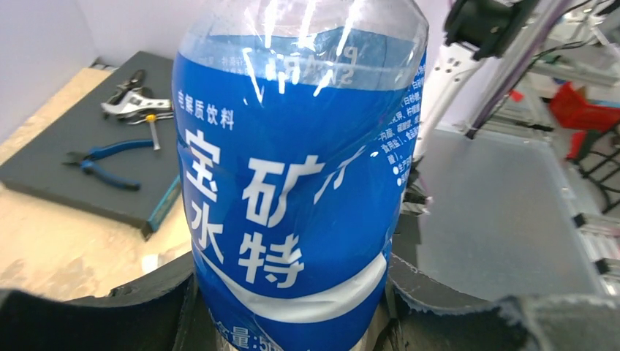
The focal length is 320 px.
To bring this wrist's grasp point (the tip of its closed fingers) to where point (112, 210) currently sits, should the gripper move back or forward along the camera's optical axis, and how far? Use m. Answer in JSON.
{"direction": "forward", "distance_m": 0.385}

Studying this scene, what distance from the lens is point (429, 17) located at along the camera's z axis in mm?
673

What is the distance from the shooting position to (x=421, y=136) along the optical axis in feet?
1.744

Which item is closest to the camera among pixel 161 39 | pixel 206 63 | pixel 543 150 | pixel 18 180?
pixel 206 63

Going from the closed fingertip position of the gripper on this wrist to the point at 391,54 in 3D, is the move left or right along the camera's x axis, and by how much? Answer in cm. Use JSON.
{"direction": "right", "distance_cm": 2.2}

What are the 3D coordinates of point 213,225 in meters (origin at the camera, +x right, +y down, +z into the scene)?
(-0.020, 0.010, 0.062)

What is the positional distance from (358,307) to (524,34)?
0.822m

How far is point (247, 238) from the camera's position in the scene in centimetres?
6.1

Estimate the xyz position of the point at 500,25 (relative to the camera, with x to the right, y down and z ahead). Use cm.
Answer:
(24.7, -20.1, 41.4)

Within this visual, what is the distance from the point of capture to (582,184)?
0.812 meters

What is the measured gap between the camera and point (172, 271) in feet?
0.288

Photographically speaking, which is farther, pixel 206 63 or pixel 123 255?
pixel 123 255

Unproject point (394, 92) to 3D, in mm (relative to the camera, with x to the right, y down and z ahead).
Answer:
(16, -17, 62)

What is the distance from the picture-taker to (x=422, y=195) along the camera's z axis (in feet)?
2.247

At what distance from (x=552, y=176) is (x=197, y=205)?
0.998 m

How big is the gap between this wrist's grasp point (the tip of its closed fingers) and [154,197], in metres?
0.496

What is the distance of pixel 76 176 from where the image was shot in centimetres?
55.7

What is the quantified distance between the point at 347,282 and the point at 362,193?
0.066ft

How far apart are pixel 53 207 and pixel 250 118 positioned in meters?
0.688

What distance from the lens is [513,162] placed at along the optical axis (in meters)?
0.829

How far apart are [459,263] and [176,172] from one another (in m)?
0.577

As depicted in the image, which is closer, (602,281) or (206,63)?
(206,63)

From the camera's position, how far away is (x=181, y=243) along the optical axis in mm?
560

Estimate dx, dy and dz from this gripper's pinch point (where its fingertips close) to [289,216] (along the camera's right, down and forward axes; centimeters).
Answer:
(0.3, -1.7, -8.9)

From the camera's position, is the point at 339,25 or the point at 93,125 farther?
the point at 93,125

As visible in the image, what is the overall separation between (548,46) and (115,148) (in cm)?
92.7

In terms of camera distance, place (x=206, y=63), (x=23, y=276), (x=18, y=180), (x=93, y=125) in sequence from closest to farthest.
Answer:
(x=206, y=63) < (x=23, y=276) < (x=18, y=180) < (x=93, y=125)
